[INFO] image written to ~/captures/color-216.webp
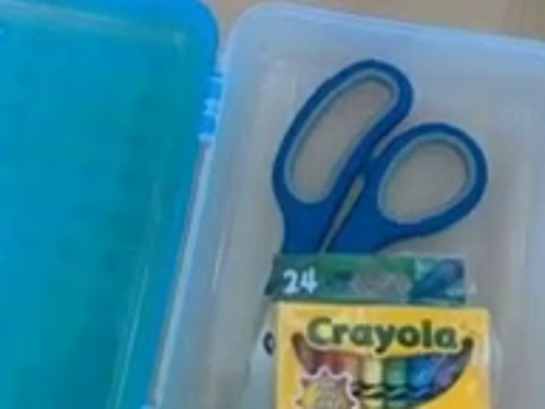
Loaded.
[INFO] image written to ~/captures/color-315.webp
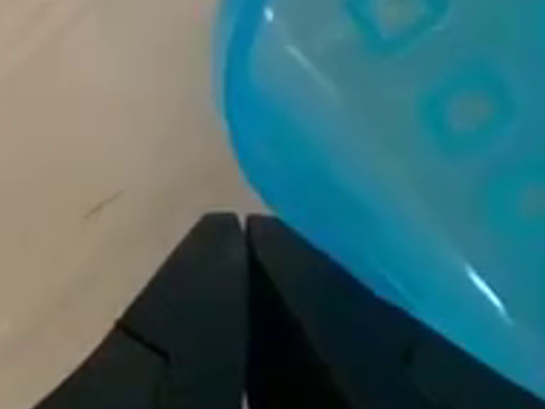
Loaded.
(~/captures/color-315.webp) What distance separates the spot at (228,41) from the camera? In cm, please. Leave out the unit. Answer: 14.3
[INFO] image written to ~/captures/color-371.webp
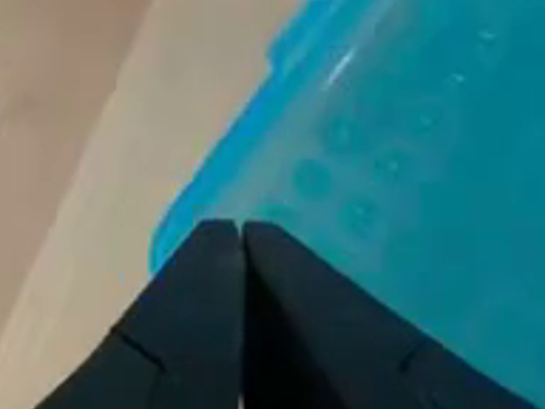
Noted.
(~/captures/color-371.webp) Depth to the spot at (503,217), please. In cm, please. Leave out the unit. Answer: 28.0
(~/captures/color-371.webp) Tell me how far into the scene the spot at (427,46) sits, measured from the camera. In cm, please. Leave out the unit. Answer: 29.4
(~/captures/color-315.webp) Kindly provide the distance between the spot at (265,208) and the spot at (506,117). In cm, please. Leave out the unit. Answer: 4.0
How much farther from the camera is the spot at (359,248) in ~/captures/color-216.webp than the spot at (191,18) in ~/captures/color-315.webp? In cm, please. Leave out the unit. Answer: 21.2
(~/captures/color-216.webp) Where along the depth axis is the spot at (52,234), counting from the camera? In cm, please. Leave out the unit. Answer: 36.6
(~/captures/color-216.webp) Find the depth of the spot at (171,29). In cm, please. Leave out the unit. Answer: 37.5
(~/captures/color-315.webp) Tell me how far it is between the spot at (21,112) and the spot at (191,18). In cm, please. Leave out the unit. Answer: 3.2
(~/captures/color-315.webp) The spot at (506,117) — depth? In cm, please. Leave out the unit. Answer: 14.0
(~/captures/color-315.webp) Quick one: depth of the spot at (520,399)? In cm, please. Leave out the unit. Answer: 7.0
